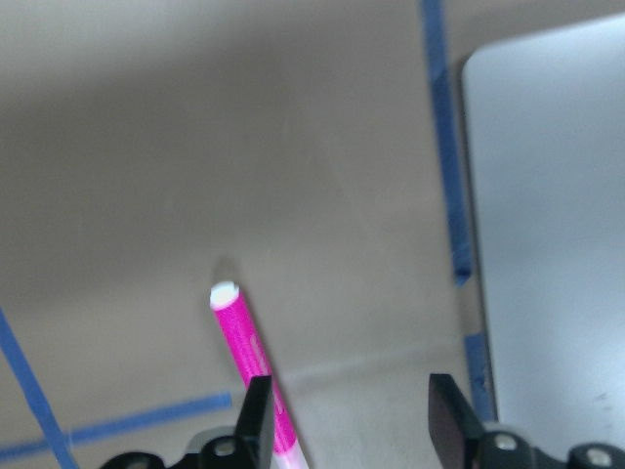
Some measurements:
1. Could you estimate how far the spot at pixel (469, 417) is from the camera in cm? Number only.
13.0
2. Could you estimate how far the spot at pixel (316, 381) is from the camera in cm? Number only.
28.8
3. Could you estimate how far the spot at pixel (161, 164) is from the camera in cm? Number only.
24.7
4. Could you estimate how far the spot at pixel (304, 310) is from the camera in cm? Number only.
27.4
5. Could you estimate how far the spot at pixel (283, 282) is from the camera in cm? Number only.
26.9
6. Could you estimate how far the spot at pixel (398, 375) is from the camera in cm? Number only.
29.1
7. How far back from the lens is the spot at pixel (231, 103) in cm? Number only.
24.1
